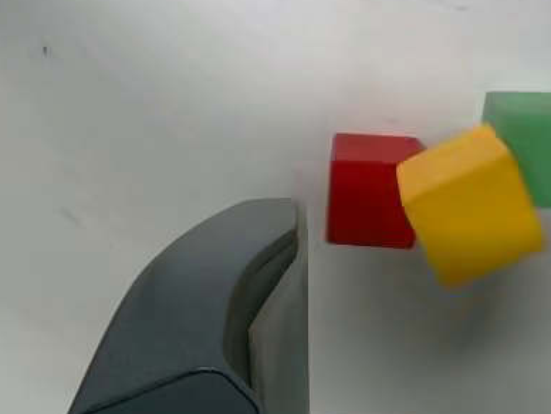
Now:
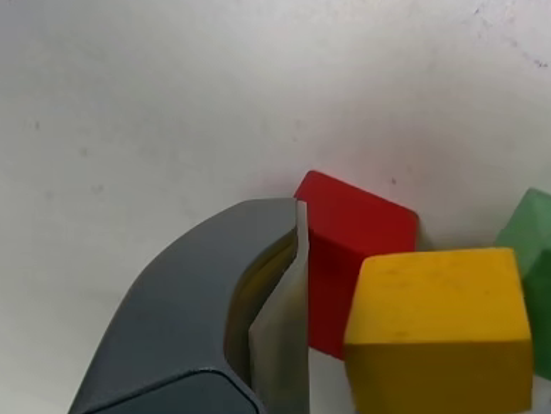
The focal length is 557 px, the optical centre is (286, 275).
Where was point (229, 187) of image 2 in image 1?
[282, 166]
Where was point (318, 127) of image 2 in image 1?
[332, 101]
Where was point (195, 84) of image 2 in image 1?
[240, 102]
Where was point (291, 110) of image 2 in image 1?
[310, 96]
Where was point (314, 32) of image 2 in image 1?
[310, 39]
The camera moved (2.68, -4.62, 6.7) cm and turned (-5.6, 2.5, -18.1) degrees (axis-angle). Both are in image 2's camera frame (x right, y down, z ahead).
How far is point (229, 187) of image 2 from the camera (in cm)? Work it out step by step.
Same point in image 1: (282, 166)
Lens distortion: small
Without the rotation = (282, 166) rotated by (5.6, -2.5, 18.1) degrees = (301, 110)
Parallax in y = 110 - 187 = -77 px
Pixels from centre = 110 - 275 = -165 px
Depth = (focal length · move down - pixels from centre · move ahead) / parallax = (557 · (-4.62) - (-165) · 6.7) / (-77) = (-2573.34 - (-1105.5)) / (-77) = -1467.84 / (-77) = 19.1 cm
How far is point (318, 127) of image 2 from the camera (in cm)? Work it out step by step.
Same point in image 1: (332, 101)
Lens distortion: small
Without the rotation = (332, 101) rotated by (5.6, -2.5, 18.1) degrees = (371, 61)
Parallax in y = 61 - 127 = -66 px
Pixels from centre = 61 - 275 = -214 px
Depth = (focal length · move down - pixels from centre · move ahead) / parallax = (557 · (-4.62) - (-214) · 6.7) / (-66) = (-2573.34 - (-1433.8)) / (-66) = -1139.54 / (-66) = 17.3 cm
